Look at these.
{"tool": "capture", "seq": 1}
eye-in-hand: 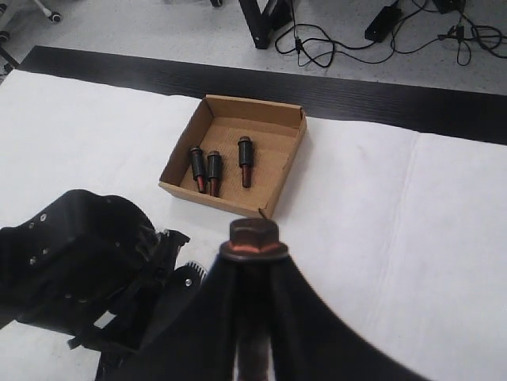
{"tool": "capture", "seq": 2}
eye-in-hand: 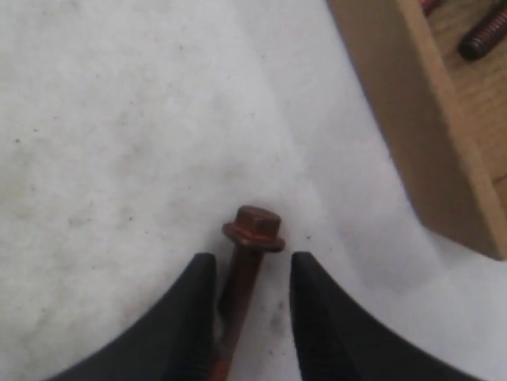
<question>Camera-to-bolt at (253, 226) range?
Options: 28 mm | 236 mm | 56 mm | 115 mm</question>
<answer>115 mm</answer>
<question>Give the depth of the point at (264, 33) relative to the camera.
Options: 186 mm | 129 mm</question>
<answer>129 mm</answer>
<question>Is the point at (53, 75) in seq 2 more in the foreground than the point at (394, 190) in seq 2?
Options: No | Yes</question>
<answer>Yes</answer>
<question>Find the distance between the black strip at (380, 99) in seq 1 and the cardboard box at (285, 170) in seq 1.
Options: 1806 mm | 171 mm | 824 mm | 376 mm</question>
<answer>171 mm</answer>
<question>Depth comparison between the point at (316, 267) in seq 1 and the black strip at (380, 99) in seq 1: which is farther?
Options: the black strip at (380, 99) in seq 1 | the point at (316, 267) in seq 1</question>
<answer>the black strip at (380, 99) in seq 1</answer>
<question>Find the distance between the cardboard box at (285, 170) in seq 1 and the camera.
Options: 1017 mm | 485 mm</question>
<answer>485 mm</answer>
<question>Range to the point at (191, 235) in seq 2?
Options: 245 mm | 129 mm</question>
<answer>129 mm</answer>
